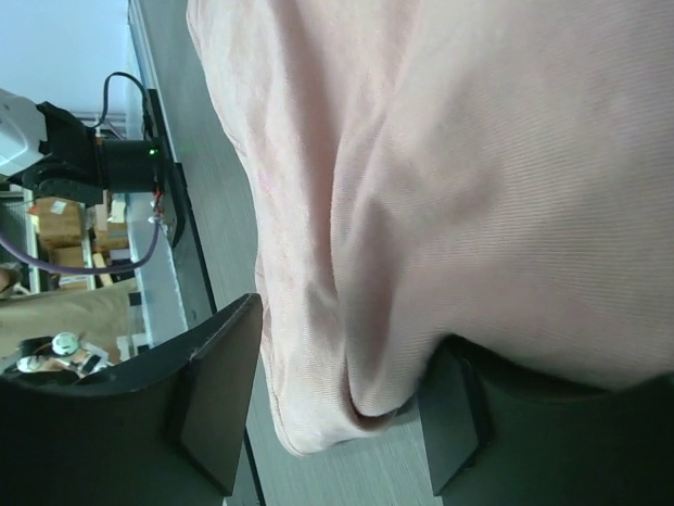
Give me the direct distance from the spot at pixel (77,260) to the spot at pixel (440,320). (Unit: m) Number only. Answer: 3.966
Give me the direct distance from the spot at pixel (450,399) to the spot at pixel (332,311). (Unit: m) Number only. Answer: 0.058
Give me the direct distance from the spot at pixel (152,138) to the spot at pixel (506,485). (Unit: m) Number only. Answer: 0.537
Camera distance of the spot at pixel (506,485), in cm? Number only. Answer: 6.9
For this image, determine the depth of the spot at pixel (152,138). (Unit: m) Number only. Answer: 0.510
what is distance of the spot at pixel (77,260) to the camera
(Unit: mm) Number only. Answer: 3448
